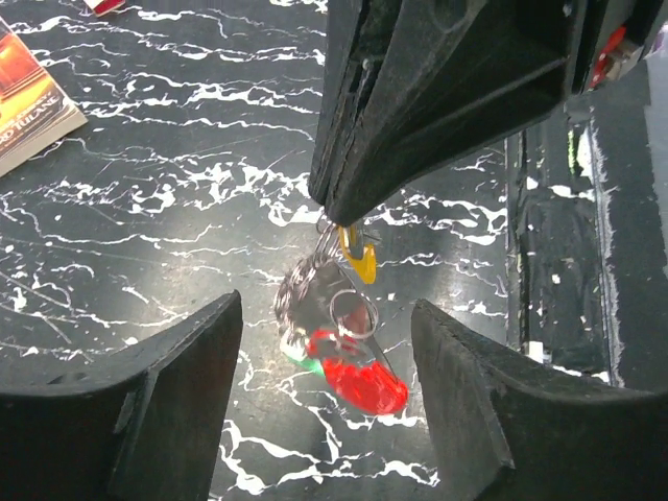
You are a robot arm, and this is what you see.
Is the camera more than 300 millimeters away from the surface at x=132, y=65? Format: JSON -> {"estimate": true}
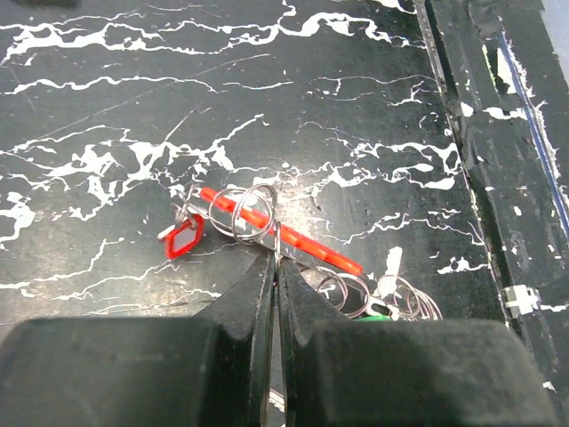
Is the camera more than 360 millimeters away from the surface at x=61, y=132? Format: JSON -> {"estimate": false}
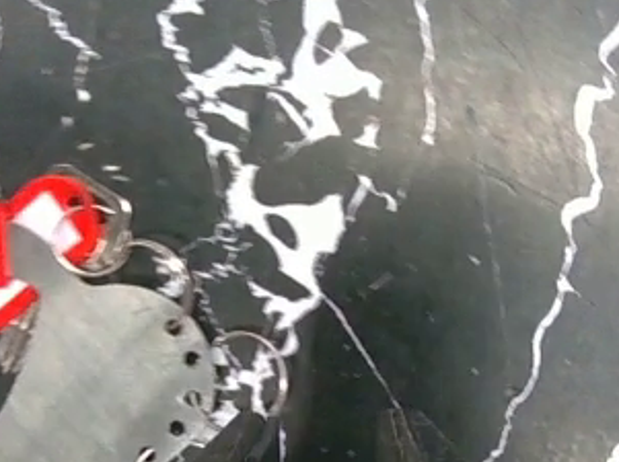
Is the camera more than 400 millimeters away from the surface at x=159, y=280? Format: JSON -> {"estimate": false}
